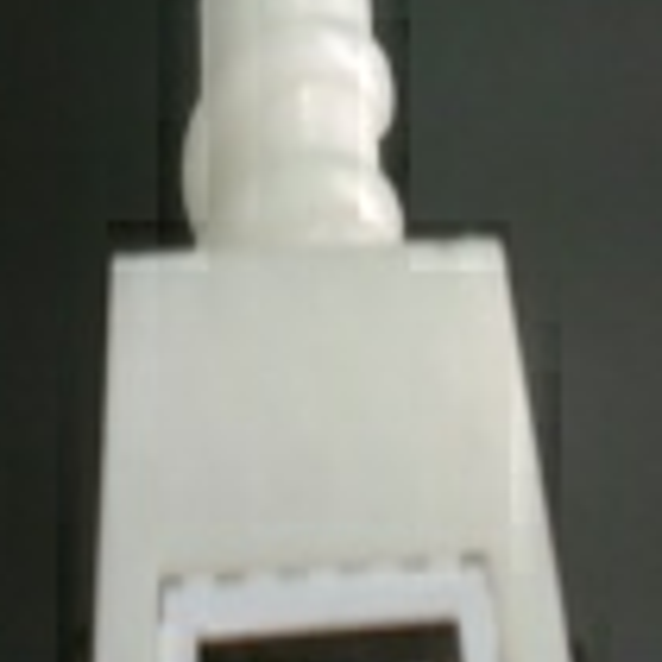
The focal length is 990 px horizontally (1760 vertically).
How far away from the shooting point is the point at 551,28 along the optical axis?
0.943 ft

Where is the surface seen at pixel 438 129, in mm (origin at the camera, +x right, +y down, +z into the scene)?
(29, -31, 269)

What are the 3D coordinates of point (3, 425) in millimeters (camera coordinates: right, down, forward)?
(-73, 12, 219)

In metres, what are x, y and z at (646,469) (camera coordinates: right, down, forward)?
(0.080, 0.020, 0.262)

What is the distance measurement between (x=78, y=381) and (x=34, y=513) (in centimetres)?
2.0

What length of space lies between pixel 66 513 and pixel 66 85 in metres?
0.062

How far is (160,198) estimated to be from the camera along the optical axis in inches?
9.52

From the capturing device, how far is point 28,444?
8.64 inches

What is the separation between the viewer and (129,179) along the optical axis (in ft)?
0.789

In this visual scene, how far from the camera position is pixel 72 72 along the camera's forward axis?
24.3 centimetres

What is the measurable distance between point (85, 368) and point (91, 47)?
0.049 metres

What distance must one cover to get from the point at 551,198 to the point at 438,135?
0.107 feet

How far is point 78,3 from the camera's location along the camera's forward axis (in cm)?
24.7

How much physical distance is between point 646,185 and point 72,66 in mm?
158

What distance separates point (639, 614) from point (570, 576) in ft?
0.060

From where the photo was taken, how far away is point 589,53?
0.289 meters

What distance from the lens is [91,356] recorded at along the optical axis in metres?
0.228

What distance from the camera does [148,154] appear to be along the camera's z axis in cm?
24.3
